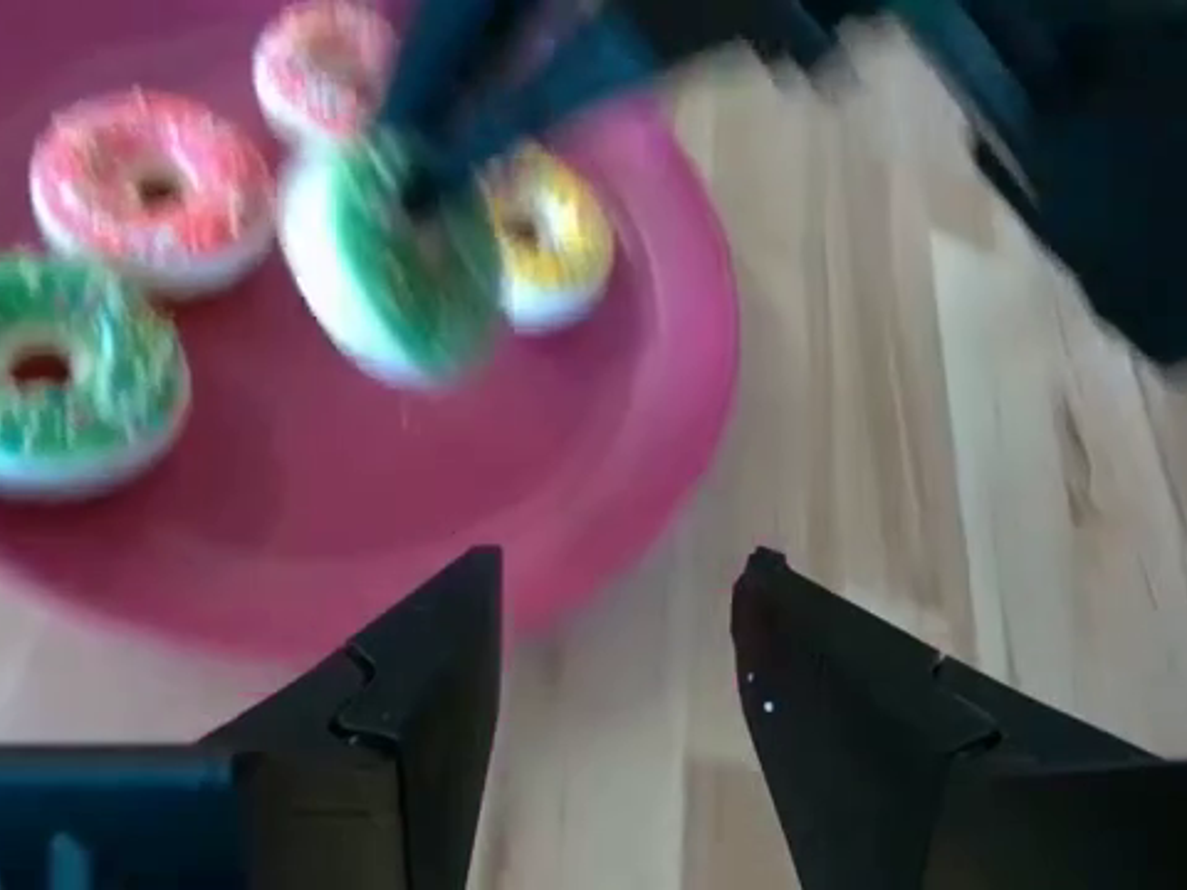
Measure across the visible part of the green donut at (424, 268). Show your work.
Physical span ≈ 3.9 cm
Opposite edges: (354, 145), (488, 340)
Span in pixels = sqrt((488 - 354)^2 + (340 - 145)^2) = 237 px
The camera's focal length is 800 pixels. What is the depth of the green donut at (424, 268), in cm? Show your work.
Distance from the camera = focal length * physical span / span in pixels = 800 * 3.9 / 237 = 13.2 cm
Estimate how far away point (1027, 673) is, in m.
0.222
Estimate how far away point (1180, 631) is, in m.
0.250
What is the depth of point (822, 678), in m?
0.079
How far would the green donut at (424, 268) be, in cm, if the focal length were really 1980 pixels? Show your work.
Distance from the camera = focal length * physical span / span in pixels = 1980 * 3.9 / 237 = 32.6 cm
